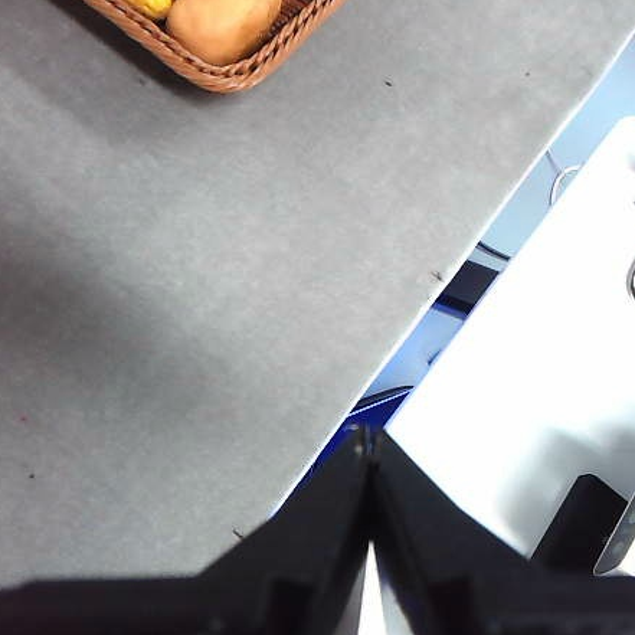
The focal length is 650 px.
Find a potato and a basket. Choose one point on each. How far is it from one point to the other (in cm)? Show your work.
Potato: pixel (225, 10), depth ≈ 44.3 cm
Basket: pixel (305, 13), depth ≈ 44.6 cm
Difference across the image ≈ 5.4 cm
Depth difference = 44.6 - 44.3 = 0.3 cm
Total distance = √(difference across the image² + depth difference²) = √(5.4² + 0.3²) = 5.4 cm
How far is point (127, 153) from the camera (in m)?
0.444
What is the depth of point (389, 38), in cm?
52.8
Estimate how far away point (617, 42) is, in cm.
58.6
